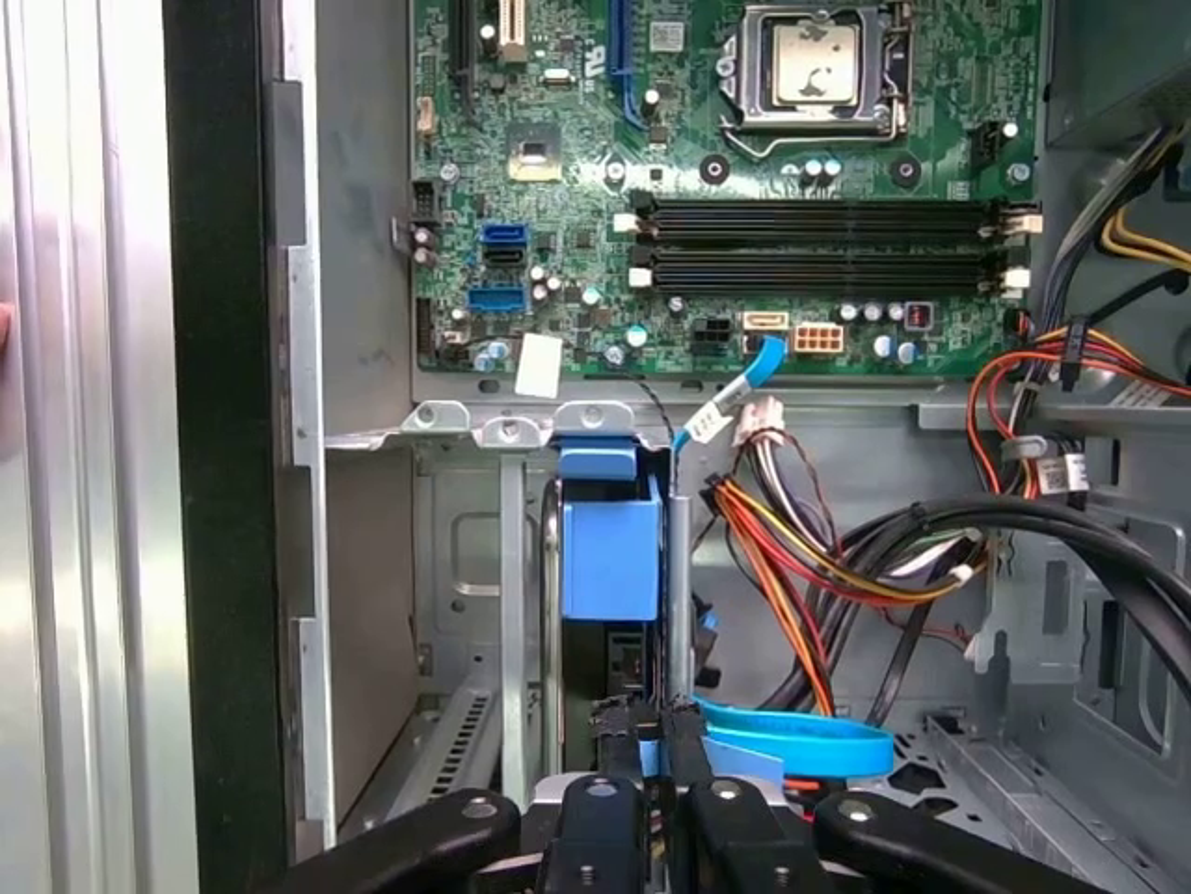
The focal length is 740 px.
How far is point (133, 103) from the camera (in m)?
0.313
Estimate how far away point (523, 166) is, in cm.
29.4
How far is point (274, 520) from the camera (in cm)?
14.7
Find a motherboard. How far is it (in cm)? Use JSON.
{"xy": [659, 185], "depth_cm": 29.3}
